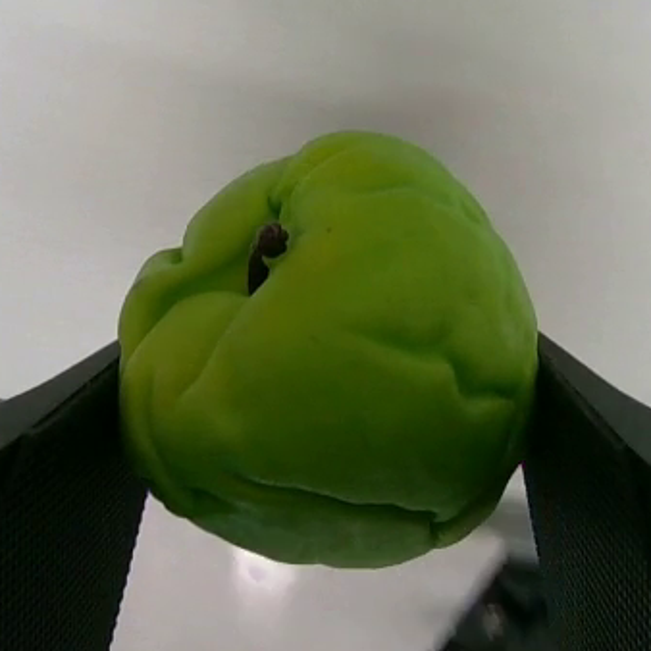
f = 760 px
Query: please estimate depth for the green fruit near <330, 347>
(in inches) Tell me briefly.
Result: From the viewpoint of this photo, the green fruit near <330, 347> is 3.9 in away.
